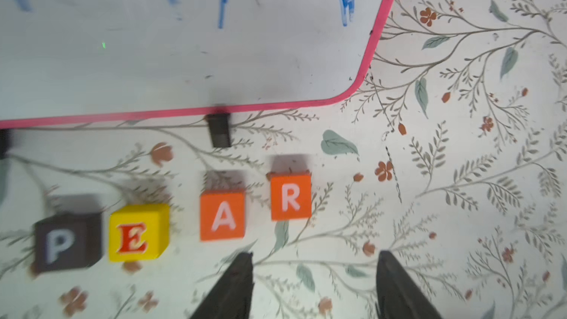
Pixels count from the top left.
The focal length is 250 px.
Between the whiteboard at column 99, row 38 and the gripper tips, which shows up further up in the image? the whiteboard at column 99, row 38
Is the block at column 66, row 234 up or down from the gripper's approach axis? down
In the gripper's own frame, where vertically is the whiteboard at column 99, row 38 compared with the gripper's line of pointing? up 68 mm
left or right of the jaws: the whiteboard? left
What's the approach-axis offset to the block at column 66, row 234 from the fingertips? 50 mm
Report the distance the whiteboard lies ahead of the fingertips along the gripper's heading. 64 mm
